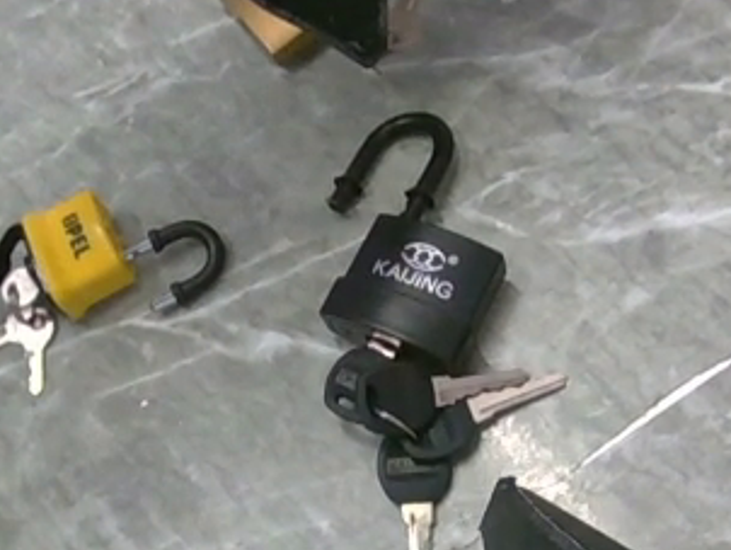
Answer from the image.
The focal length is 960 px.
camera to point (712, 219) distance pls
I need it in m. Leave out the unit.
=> 0.366
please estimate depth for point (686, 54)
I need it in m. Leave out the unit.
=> 0.397
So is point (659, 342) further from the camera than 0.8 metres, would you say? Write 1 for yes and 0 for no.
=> 0
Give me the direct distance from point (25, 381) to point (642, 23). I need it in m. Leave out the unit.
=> 0.300
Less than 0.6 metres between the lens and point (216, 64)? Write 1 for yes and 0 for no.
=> 1
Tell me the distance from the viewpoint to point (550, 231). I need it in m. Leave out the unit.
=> 0.381
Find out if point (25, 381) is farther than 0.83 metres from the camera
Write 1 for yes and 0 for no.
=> 0
